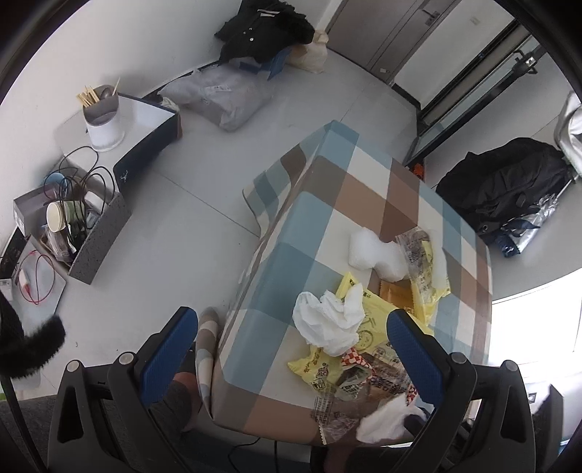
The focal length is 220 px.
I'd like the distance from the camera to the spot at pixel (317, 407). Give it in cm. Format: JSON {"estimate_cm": 15.7}
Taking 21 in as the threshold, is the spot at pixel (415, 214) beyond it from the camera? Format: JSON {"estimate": false}
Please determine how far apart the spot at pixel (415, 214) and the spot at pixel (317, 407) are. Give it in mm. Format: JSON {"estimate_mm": 276}
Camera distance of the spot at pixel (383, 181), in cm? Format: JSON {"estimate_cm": 27.9}
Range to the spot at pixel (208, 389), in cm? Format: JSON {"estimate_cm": 17.2}
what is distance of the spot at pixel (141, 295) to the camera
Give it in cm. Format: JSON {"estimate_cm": 49.2}
